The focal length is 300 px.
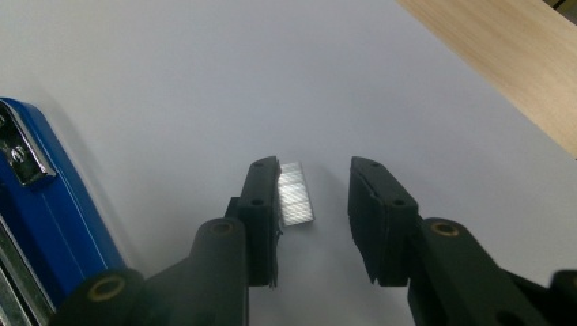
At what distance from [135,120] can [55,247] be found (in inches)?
2.24

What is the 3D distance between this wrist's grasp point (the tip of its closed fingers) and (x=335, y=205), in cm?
1.7

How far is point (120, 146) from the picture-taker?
0.407ft

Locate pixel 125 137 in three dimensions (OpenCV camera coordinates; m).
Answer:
(-0.069, -0.010, 0.125)

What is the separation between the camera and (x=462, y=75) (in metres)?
0.141

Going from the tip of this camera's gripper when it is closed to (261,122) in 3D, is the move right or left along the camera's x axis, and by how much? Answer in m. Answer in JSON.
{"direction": "left", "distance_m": 0.020}

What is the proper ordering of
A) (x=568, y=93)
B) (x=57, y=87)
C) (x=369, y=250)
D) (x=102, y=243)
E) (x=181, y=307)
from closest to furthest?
(x=181, y=307), (x=369, y=250), (x=102, y=243), (x=57, y=87), (x=568, y=93)

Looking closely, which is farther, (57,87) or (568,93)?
(568,93)

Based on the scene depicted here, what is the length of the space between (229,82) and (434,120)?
0.312ft

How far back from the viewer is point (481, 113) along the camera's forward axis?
13.5 cm

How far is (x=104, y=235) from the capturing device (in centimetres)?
10.7

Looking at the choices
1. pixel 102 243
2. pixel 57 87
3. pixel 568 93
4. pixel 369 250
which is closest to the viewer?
pixel 369 250

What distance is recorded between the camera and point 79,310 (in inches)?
1.98

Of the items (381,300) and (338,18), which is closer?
(381,300)

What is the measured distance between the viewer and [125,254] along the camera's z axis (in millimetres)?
111

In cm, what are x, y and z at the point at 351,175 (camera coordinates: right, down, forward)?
(2.0, 0.4, 9.1)

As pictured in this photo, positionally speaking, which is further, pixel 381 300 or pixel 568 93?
pixel 568 93

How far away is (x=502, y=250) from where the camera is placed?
11.7cm

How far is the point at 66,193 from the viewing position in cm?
10.7

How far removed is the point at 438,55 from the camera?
14.4 centimetres

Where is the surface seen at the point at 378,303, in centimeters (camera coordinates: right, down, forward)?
(3.4, 5.2, 10.9)

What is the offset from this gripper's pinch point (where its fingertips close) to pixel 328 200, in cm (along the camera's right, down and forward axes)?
(0.8, 0.9, 0.8)

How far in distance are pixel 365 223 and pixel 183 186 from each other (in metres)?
0.075

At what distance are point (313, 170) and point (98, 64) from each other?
0.110m

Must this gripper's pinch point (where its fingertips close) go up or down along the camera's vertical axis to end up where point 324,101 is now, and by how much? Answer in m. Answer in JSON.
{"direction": "up", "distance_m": 0.034}

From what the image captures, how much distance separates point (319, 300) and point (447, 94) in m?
0.108

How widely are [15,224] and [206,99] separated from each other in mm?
80
